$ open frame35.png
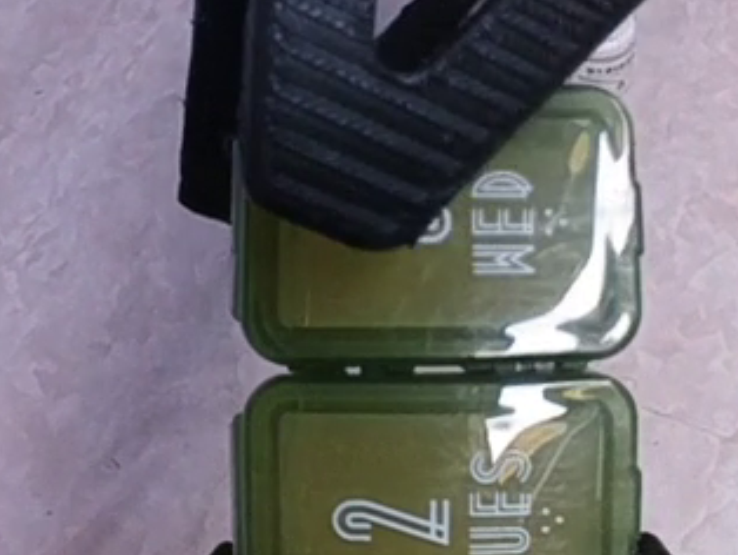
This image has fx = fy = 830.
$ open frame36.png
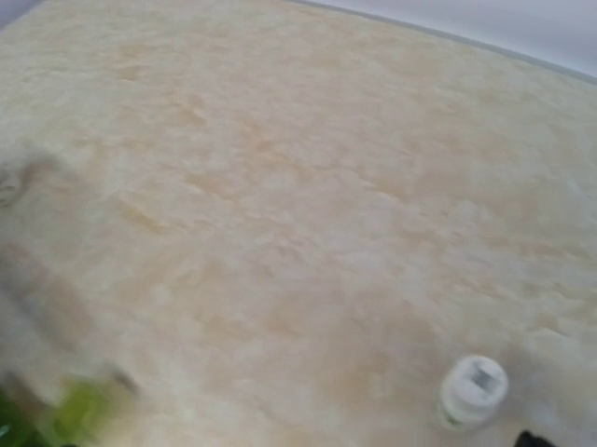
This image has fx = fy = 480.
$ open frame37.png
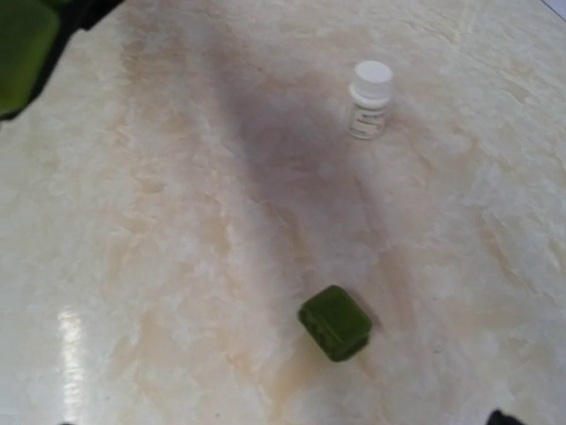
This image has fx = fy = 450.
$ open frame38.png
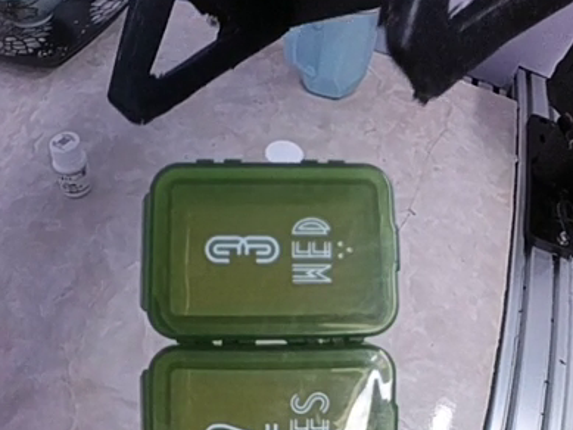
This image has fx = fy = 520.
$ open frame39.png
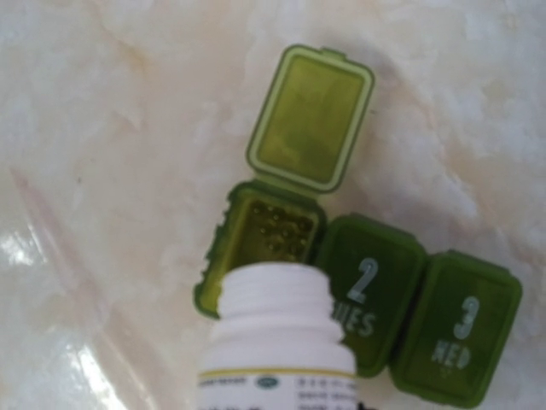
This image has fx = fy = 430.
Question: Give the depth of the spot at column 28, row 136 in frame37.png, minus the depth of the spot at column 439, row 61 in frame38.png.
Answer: 282 mm.

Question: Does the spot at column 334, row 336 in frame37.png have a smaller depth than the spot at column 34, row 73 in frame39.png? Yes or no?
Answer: No.

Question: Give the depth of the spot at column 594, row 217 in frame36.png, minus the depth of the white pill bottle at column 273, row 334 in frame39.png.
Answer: 226 mm.

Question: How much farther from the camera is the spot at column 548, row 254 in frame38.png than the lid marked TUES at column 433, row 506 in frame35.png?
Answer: 349 mm.

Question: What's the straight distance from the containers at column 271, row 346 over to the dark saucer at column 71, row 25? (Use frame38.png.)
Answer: Approx. 613 mm.

